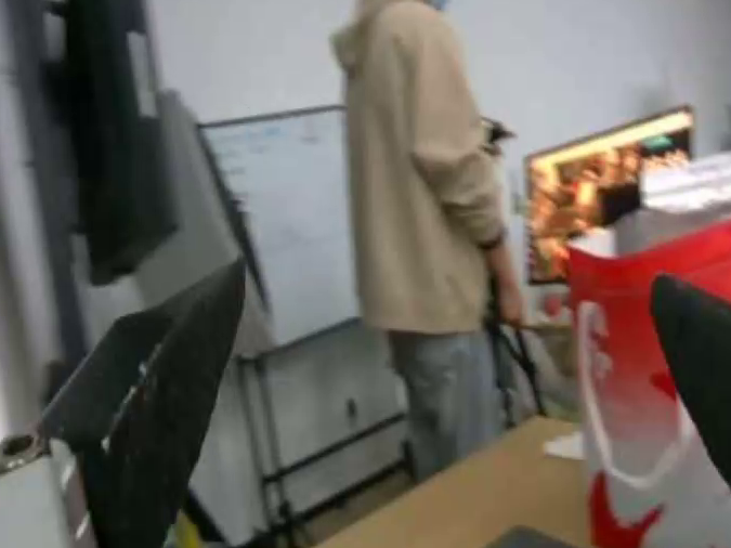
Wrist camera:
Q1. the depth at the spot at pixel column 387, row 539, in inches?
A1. Somewhere near 30.2 in.

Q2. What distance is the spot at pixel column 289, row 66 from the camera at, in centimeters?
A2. The camera is 316.5 cm from the spot at pixel column 289, row 66.

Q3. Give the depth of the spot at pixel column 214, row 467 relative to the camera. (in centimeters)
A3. The camera is 306.4 cm from the spot at pixel column 214, row 467.

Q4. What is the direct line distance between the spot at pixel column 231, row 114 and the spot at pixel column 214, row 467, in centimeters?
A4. Roughly 150.5 cm.

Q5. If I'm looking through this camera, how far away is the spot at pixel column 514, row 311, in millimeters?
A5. About 1477 mm from the camera.

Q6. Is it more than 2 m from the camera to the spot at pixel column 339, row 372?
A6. Yep

